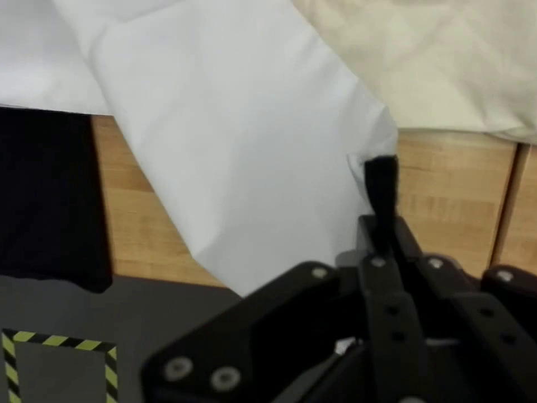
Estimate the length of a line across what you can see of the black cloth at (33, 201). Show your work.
Real span ≈ 18.0 cm
Edge pixels: (33, 109), (33, 278)
Span in the image = 278 − 109 = 169 px
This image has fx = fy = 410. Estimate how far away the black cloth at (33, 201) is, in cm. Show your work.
Depth = focal length × real span ÷ span in the image = 410 × 18.0 ÷ 169 = 43.7 cm
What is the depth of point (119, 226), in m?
0.423
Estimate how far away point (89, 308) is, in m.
1.516
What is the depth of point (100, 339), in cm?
154.9
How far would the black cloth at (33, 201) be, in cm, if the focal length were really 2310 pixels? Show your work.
Depth = focal length × real span ÷ span in the image = 2310 × 18.0 ÷ 169 = 246.0 cm
